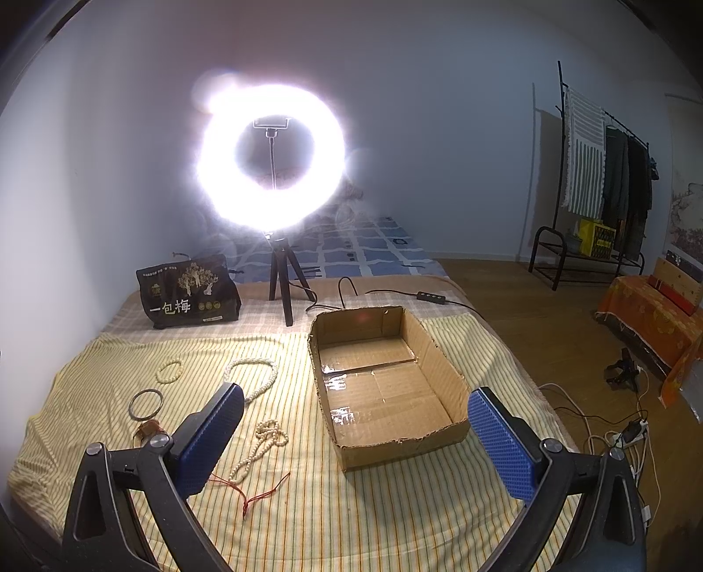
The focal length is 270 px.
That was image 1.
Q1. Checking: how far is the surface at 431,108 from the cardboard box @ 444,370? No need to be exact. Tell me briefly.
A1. Roughly 179 cm in a straight line.

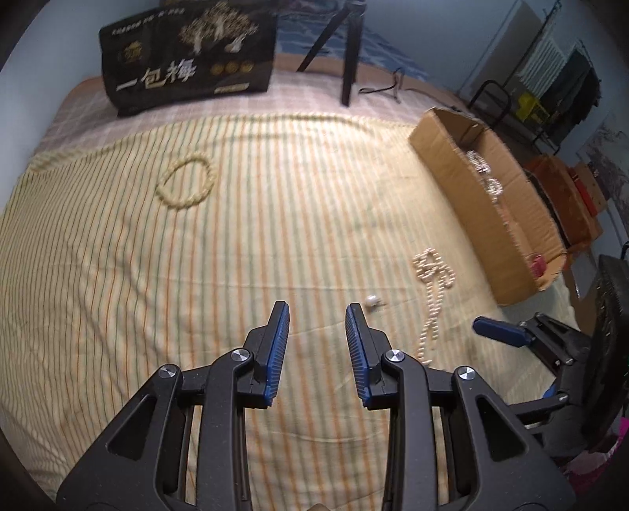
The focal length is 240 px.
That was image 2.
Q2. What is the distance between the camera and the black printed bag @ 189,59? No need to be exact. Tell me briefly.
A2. Close to 20 cm.

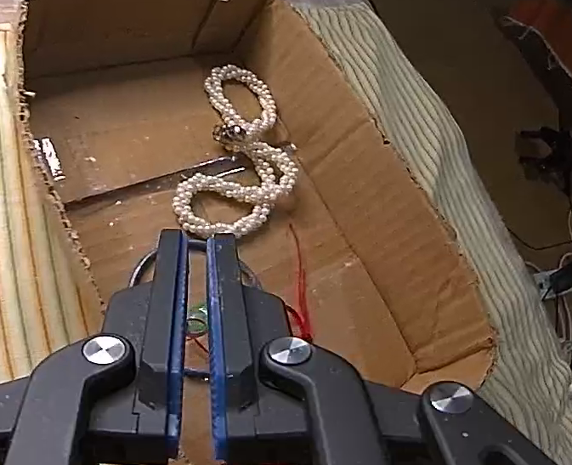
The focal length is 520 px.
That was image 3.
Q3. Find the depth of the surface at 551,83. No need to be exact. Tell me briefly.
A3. That's 147 cm.

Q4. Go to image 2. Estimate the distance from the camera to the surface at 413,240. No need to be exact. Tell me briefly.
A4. The surface at 413,240 sits about 22 cm away.

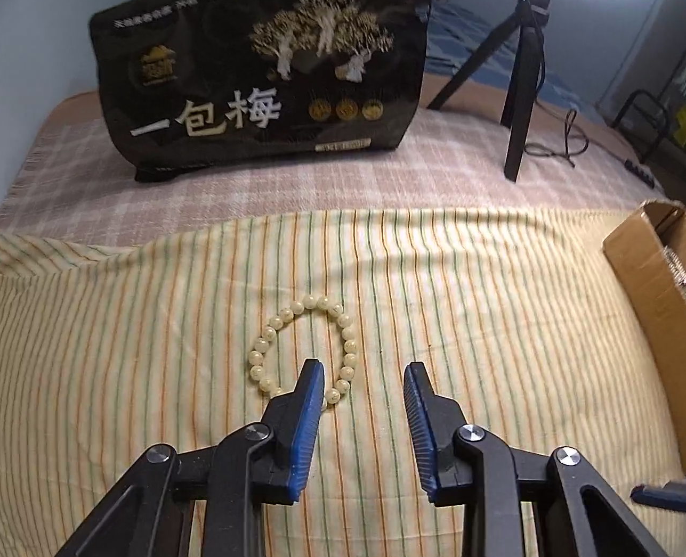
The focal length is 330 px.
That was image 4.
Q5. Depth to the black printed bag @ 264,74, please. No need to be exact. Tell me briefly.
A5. Approximately 19 cm.

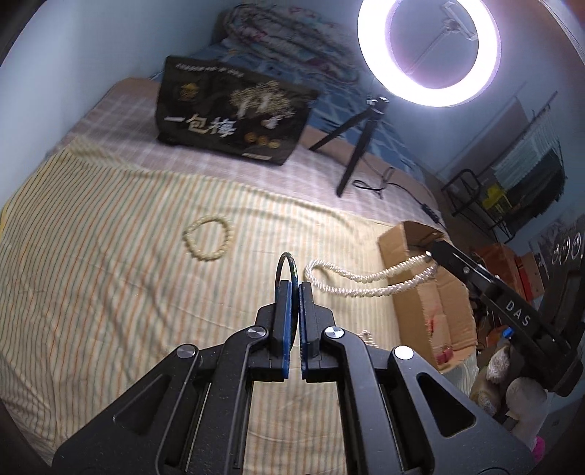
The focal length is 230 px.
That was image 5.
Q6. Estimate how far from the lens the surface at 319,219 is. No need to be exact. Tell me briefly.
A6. 35 cm or so.

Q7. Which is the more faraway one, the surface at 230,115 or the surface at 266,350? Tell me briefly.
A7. The surface at 230,115, I'd say.

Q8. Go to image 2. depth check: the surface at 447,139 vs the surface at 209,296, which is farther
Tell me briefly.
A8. The surface at 447,139.

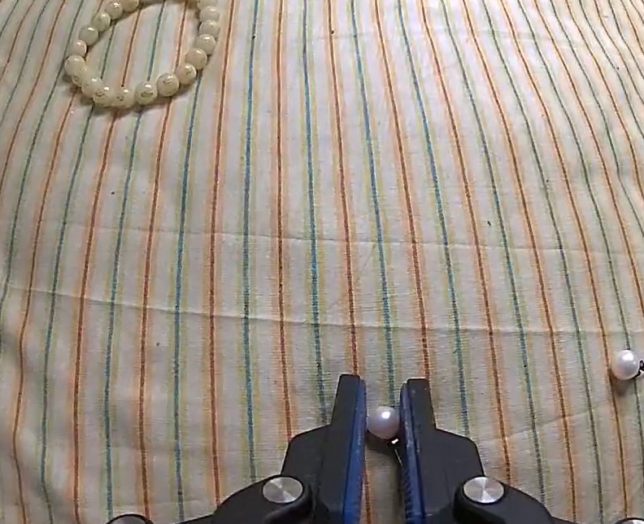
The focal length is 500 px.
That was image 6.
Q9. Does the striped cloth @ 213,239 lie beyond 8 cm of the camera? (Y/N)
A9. Y

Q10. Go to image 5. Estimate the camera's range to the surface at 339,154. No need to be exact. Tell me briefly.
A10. Roughly 51 cm from the viewpoint.

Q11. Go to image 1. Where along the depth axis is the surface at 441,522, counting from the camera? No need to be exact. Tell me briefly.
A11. 21 cm, roughly.

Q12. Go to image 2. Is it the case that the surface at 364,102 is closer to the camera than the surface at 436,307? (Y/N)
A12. N

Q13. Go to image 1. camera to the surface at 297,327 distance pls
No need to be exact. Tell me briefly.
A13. 54 cm or so.

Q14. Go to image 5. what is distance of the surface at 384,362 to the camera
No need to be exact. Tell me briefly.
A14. Roughly 7 cm.

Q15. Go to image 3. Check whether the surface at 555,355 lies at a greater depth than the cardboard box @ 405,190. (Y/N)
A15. Y

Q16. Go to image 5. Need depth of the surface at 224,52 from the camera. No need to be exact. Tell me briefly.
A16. About 71 cm from the camera.

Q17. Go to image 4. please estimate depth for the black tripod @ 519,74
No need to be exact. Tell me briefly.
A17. That's 23 cm.

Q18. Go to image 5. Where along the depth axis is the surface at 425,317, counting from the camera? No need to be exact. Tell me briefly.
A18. Depth: 26 cm.

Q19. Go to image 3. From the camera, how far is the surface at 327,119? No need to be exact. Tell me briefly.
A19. Somewhere near 31 cm.

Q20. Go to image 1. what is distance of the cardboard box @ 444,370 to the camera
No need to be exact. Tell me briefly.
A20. 35 cm.

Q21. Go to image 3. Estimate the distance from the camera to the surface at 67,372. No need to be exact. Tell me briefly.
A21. Around 7 cm.

